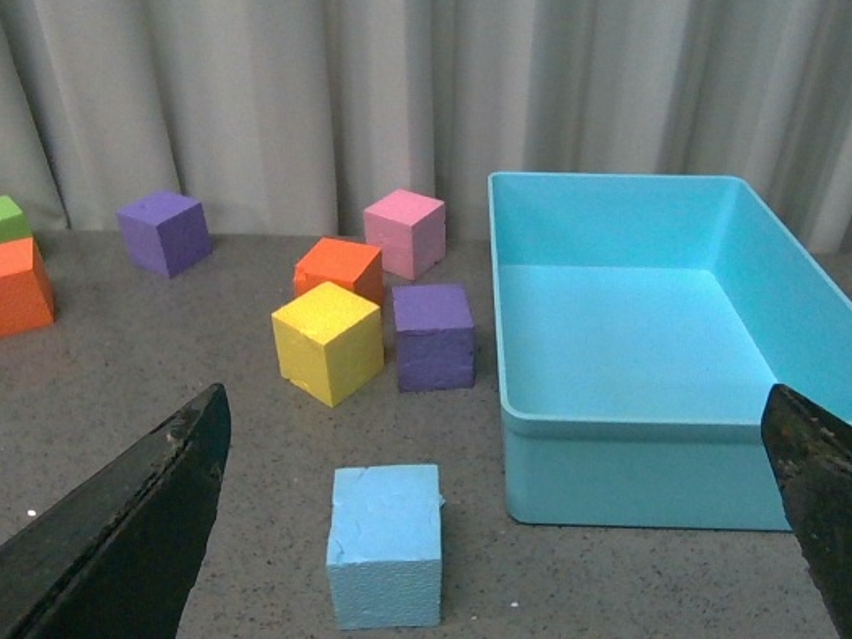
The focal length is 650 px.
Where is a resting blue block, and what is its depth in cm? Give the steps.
Pixel: (384, 540)
Endpoints: (327, 547), (441, 547)
Apparent size = 441 − 327 = 114 px
Actual size ≈ 5.7 cm
Distance = focal length × actual size / apparent size = 650 × 5.7 / 114 = 32.5 cm
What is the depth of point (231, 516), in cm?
40.5
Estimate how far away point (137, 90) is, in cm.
64.5
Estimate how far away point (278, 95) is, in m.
0.639
